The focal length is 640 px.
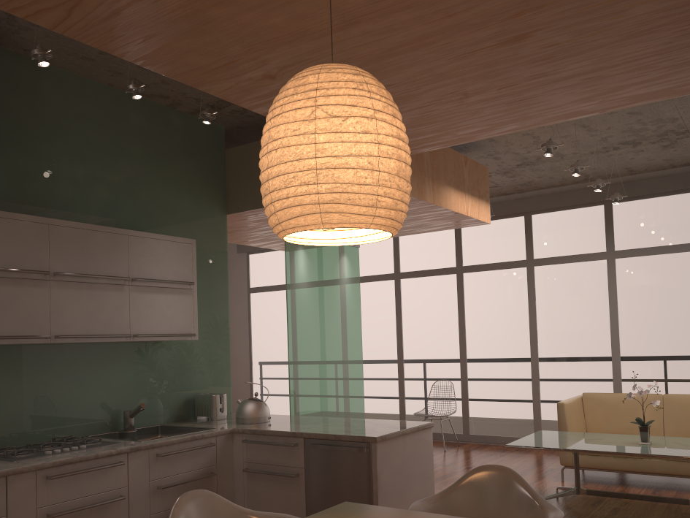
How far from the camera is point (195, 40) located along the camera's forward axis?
287 centimetres

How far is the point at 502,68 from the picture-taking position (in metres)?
3.25

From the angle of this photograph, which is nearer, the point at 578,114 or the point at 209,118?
the point at 578,114

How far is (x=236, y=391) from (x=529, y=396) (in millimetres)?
5343

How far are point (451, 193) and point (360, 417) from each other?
2.80 meters

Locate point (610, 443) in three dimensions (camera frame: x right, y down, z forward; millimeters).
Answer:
(2211, 1528, 5233)

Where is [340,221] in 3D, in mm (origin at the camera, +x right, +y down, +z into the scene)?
(-11, -90, 1600)

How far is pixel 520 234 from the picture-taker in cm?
871

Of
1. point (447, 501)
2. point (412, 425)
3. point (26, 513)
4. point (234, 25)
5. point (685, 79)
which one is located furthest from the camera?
point (412, 425)

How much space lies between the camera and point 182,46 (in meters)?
2.92

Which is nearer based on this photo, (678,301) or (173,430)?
(173,430)

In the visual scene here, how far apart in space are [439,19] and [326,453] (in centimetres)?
259

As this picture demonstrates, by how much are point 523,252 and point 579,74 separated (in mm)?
5504

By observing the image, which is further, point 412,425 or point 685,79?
point 412,425

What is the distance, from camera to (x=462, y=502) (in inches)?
117

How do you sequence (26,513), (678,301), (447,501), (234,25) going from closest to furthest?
(234,25) < (447,501) < (26,513) < (678,301)

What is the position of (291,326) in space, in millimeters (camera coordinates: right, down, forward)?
(-524, 668, 6298)

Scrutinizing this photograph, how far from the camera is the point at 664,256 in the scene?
768 cm

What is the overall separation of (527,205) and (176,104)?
5107mm

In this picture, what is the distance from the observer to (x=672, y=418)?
6334mm

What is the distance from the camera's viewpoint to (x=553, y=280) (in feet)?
27.6

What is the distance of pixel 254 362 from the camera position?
1123 cm

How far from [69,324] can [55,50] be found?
1765 mm
